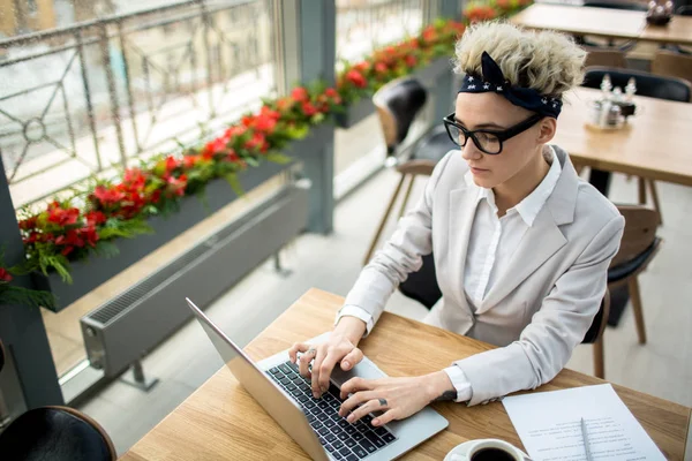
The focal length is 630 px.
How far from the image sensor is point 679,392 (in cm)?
243

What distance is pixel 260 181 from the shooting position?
2820mm

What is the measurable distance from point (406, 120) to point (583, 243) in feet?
6.06

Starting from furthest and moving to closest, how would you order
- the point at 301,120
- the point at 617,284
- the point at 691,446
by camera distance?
the point at 301,120, the point at 617,284, the point at 691,446

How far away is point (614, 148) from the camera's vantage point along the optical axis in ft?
8.01

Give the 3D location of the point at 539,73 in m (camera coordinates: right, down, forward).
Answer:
(0.38, -0.31, 1.23)

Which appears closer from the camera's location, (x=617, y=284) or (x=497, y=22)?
(x=497, y=22)

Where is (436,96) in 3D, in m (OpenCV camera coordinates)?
(0.72, -1.06, 4.97)

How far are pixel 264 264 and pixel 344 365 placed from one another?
206 cm

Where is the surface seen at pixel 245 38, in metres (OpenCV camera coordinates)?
(-0.48, -0.92, 3.00)

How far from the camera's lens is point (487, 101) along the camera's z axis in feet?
4.13

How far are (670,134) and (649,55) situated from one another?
13.5 ft

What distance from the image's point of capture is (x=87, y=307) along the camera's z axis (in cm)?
236

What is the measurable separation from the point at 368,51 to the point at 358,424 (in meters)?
3.13

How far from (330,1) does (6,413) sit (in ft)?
7.29

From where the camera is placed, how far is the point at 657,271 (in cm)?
320

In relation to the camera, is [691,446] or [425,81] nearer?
[691,446]

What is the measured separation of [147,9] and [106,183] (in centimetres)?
77

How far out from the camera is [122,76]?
2391mm

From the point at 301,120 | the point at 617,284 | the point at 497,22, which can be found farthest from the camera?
the point at 301,120

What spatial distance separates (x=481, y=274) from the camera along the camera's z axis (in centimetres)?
152

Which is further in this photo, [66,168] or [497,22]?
[66,168]

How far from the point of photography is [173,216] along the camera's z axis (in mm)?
2359
